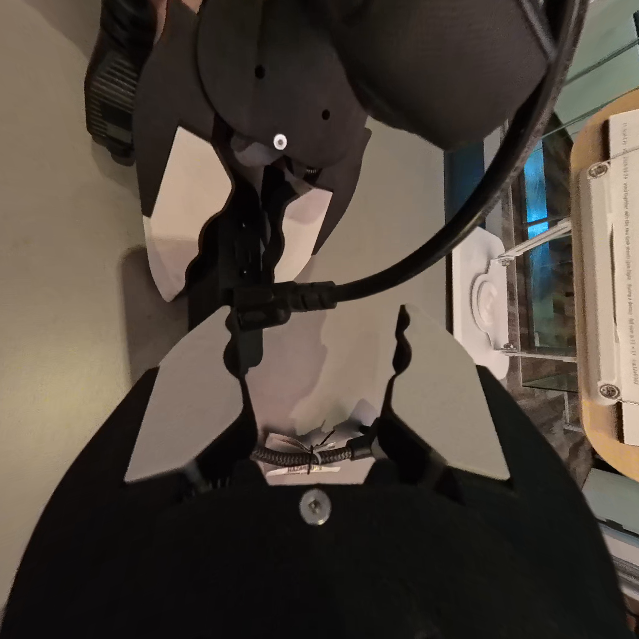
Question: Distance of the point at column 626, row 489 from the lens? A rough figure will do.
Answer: About 3.07 meters.

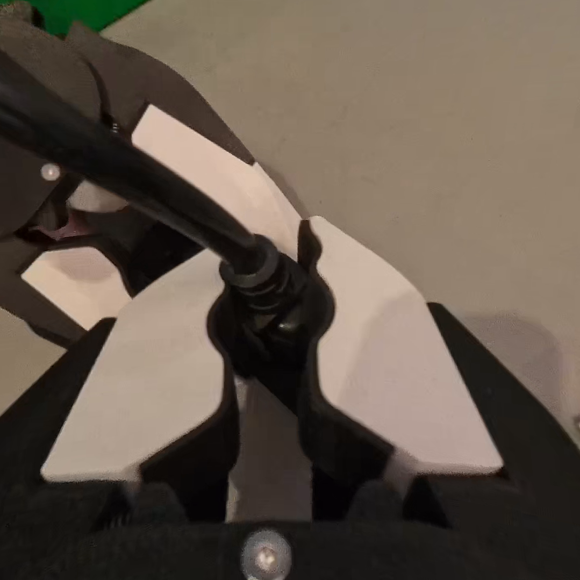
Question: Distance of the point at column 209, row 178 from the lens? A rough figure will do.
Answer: About 0.15 meters.

